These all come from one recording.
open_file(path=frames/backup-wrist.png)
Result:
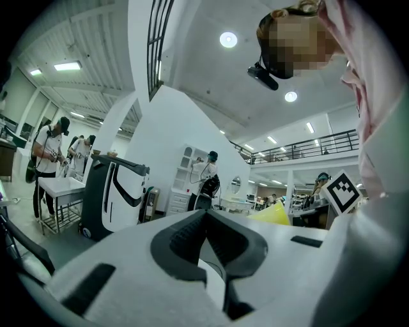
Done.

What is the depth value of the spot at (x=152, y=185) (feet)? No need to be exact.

I'd estimate 7 ft.

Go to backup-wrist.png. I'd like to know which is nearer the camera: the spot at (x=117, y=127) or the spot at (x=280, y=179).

The spot at (x=117, y=127) is closer.

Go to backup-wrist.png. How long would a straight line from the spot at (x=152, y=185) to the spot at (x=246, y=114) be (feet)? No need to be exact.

Approximately 21 ft.

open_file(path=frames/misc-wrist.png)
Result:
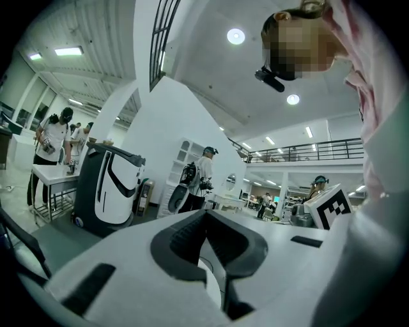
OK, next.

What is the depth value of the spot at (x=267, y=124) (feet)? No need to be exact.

Close to 18 ft.

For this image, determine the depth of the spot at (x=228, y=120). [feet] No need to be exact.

Its depth is about 22 ft.

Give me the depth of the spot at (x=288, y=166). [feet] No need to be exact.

11 ft.

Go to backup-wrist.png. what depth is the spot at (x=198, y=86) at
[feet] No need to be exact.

15 ft or so.

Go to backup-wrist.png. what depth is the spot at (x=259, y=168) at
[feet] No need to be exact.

Roughly 17 ft from the viewpoint.

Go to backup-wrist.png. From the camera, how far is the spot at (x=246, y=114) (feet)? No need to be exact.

18 ft or so.

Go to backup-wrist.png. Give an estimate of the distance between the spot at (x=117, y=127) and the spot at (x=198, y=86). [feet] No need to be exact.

My estimate is 16 ft.

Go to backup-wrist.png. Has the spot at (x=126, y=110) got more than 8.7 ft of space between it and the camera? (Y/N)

N

